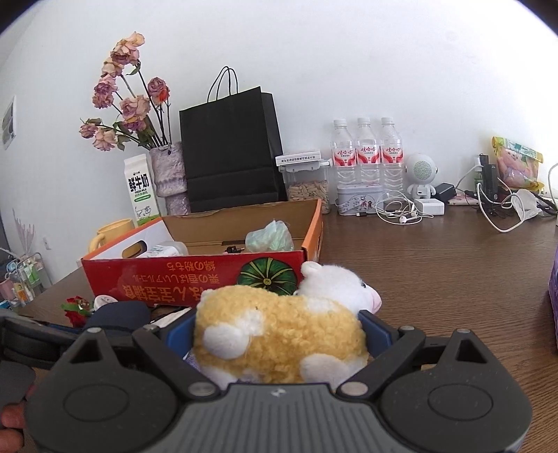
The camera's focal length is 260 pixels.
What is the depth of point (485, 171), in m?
0.502
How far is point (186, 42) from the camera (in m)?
0.591
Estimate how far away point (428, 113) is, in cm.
53.5
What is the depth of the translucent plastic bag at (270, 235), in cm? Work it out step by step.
True size ~ 6.0 cm
Edge pixels: (246, 237), (291, 235)
Size in the image = sqrt((291 - 246)**2 + (237 - 235)**2) = 45 px
Depth = focal length * true size / size in the image = 260 * 6.0 / 45 = 34.7 cm
